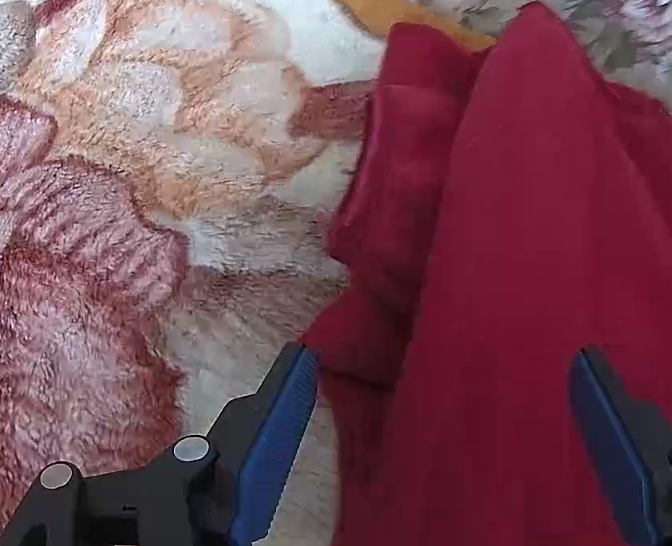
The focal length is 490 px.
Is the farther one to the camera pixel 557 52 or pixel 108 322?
pixel 557 52

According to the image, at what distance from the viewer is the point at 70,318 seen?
14.9 centimetres

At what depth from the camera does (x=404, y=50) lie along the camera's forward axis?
0.175 metres

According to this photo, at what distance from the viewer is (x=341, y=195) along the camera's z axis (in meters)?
0.190

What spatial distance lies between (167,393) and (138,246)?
0.051 m

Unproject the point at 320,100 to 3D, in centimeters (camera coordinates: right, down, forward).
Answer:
(-0.9, -7.7, 21.2)

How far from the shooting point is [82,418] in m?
0.136

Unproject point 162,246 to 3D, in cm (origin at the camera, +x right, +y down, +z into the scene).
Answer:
(-6.1, -0.8, 16.5)

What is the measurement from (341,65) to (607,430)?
0.671ft

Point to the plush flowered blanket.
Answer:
(9, 227)

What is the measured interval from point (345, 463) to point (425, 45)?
0.512 ft

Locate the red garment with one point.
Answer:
(615, 291)

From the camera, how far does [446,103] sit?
16.1cm

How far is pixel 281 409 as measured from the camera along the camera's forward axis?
98 millimetres

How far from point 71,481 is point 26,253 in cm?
10.6

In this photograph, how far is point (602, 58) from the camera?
244mm

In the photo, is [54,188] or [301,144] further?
[301,144]

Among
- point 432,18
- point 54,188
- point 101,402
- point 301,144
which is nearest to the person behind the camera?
point 101,402

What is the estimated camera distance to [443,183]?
14.5cm
